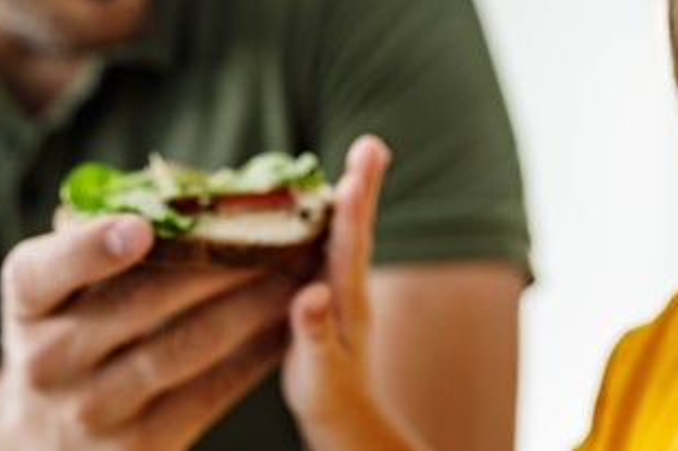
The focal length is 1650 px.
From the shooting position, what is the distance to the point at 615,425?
2.97 ft

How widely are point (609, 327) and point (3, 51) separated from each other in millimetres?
4481

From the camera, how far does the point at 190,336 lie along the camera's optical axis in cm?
115

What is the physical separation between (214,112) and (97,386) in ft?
1.33

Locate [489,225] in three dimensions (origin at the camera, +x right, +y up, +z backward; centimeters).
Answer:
(12, 0, -136)

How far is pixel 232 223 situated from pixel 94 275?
4.4 inches

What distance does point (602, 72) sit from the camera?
5759mm

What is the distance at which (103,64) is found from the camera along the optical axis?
148cm

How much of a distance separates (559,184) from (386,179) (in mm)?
4528

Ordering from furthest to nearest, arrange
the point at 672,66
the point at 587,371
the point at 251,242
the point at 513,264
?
1. the point at 587,371
2. the point at 513,264
3. the point at 251,242
4. the point at 672,66

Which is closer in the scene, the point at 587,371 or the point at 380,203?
the point at 380,203

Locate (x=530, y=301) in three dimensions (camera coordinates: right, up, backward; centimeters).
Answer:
(67, -26, -572)

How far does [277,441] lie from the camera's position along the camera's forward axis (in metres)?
1.48

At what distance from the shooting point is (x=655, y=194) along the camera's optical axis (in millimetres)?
5813

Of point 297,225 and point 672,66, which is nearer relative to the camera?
point 672,66

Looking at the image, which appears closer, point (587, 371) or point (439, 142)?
point (439, 142)

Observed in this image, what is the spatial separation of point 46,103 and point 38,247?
0.52 meters

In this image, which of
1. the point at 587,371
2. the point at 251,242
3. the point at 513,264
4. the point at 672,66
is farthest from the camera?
the point at 587,371

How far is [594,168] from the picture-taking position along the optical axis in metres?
5.85

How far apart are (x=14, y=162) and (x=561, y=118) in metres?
4.45

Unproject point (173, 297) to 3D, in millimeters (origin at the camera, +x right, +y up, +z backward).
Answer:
(-113, -49, -1133)

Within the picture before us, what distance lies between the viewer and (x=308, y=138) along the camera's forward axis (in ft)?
4.92

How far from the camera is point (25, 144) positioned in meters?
1.48
